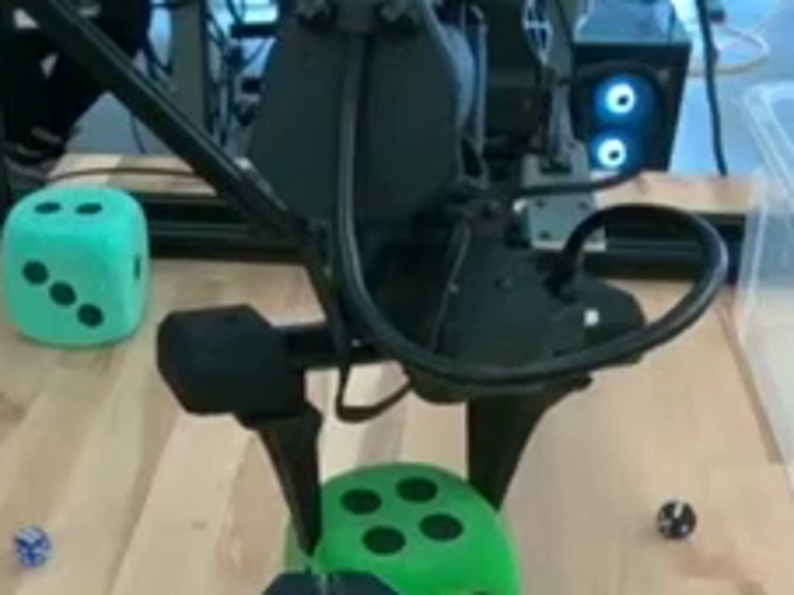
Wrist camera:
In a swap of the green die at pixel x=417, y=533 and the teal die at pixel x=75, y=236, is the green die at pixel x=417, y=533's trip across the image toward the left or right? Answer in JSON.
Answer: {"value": "left"}
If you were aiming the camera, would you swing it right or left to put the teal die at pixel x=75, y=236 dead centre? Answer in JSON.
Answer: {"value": "left"}
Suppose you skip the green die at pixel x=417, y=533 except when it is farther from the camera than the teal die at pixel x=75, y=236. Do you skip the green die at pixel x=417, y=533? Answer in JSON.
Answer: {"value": "yes"}
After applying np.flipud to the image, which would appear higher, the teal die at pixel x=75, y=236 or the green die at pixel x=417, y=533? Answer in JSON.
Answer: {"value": "the green die"}
